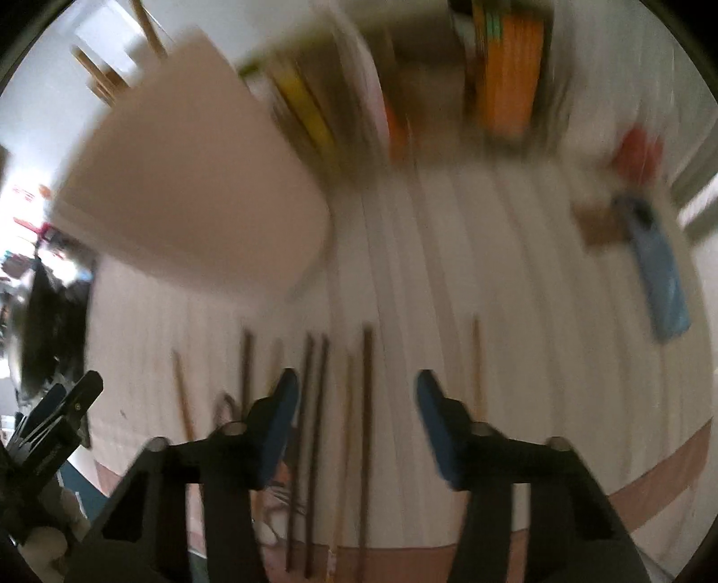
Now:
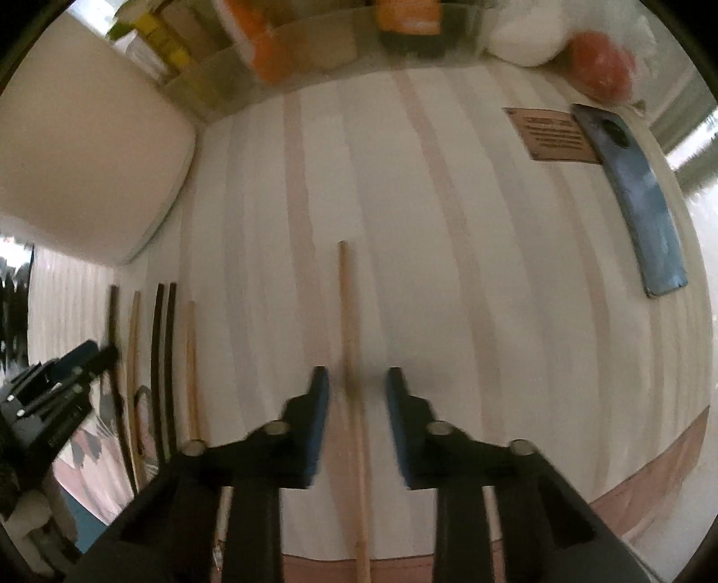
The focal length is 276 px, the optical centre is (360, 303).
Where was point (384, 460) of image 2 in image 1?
hidden
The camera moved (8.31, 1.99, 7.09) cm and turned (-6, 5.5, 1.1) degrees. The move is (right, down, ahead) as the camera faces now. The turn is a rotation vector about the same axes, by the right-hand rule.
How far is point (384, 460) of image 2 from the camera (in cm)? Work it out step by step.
In image 1: hidden, so can't triangulate
Depth by eye: about 13.0 cm
